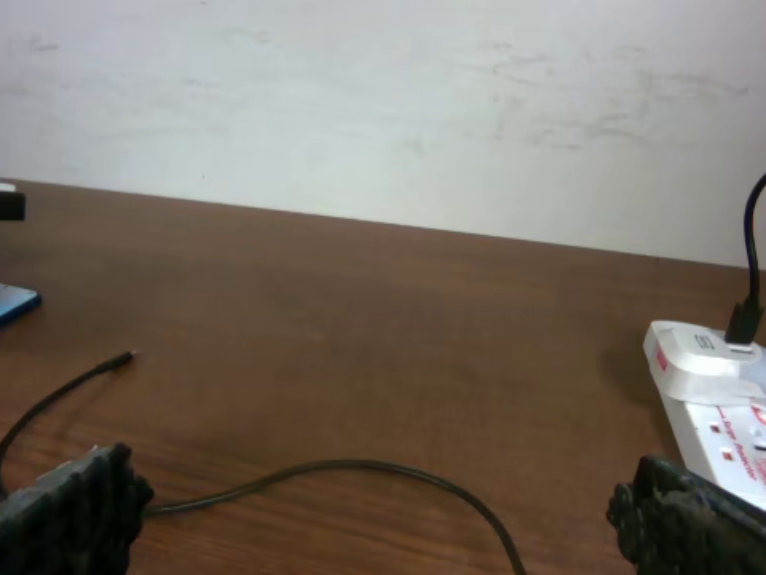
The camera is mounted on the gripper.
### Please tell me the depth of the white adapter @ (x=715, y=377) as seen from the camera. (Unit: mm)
Approximately 324 millimeters.

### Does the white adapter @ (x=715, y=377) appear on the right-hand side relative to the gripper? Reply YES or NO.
YES.

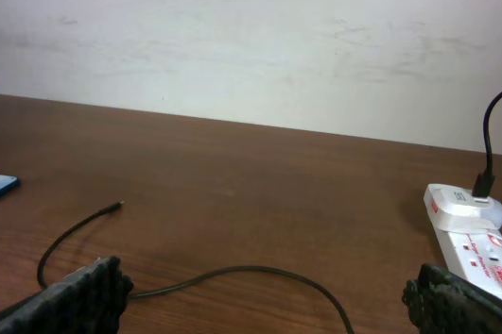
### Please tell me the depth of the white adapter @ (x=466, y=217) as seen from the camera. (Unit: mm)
Approximately 324 millimeters.

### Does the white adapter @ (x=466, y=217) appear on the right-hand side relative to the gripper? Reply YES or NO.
YES.

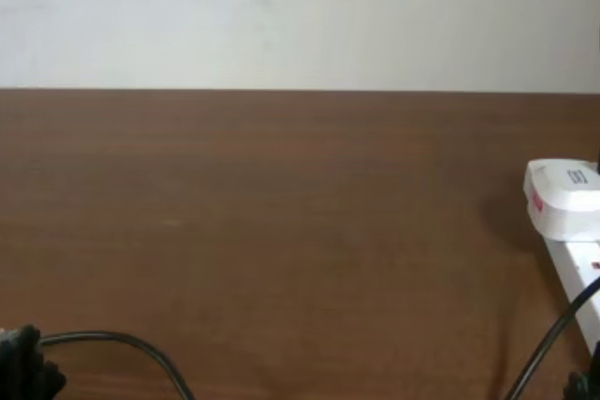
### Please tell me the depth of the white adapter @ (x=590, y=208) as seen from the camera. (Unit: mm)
Approximately 340 millimeters.

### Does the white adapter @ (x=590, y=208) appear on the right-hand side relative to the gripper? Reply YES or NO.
YES.

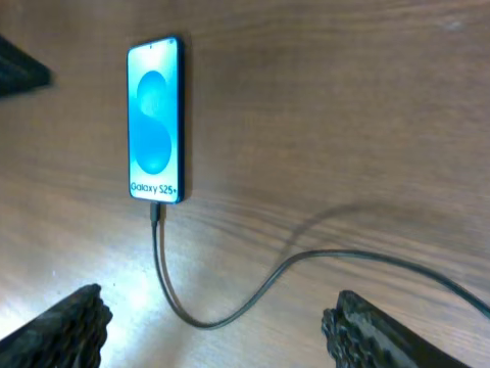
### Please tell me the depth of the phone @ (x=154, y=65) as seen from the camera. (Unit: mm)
Approximately 330 millimeters.

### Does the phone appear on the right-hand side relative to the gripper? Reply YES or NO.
NO.

